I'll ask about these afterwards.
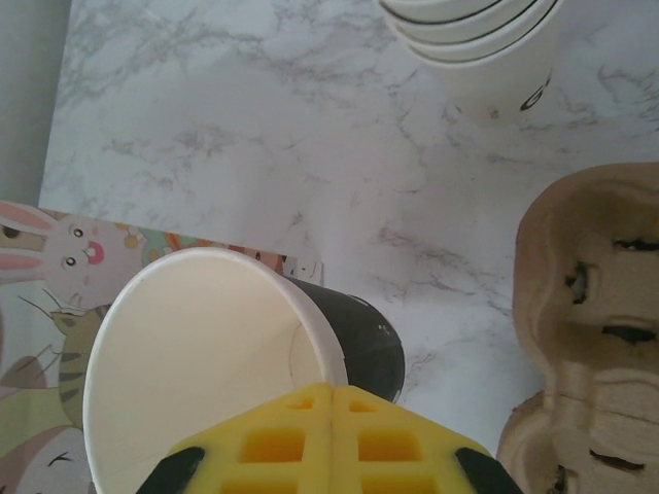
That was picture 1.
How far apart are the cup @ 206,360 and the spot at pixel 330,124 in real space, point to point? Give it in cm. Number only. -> 26.1
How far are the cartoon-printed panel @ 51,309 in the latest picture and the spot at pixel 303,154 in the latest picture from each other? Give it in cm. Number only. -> 25.7
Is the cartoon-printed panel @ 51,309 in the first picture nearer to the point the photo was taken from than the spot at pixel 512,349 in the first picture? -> Yep.
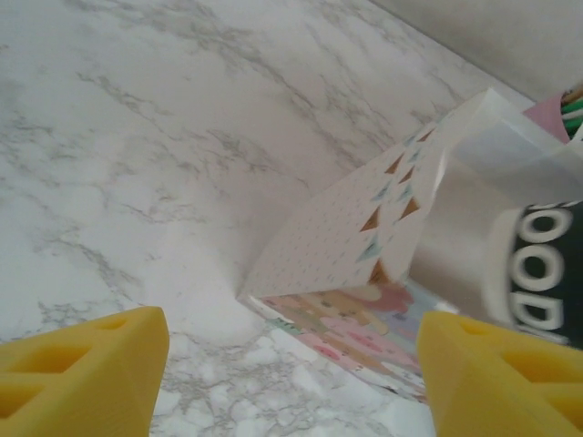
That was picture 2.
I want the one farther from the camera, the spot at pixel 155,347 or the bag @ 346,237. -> bag @ 346,237
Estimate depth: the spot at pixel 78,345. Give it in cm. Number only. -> 7.0
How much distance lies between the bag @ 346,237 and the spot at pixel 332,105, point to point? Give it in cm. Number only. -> 32.6
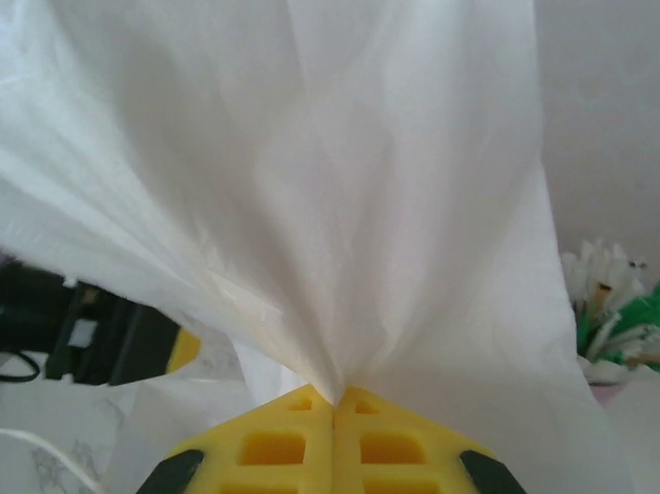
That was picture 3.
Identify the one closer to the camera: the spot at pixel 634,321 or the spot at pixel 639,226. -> spot at pixel 634,321
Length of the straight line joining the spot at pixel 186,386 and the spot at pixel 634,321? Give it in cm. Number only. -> 38.5
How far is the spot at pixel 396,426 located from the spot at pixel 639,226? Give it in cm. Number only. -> 62.4
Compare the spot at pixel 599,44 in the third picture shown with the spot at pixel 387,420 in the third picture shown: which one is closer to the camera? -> spot at pixel 387,420 in the third picture shown
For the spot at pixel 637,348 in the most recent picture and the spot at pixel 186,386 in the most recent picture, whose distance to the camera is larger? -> spot at pixel 637,348 in the most recent picture
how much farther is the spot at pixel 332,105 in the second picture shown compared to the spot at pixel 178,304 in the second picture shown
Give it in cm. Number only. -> 13.7
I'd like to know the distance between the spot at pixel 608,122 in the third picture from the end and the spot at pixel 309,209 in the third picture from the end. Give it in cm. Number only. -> 22.6
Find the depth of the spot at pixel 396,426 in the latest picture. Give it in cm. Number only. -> 7.1
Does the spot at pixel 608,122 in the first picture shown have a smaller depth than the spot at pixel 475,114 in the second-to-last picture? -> Nope.
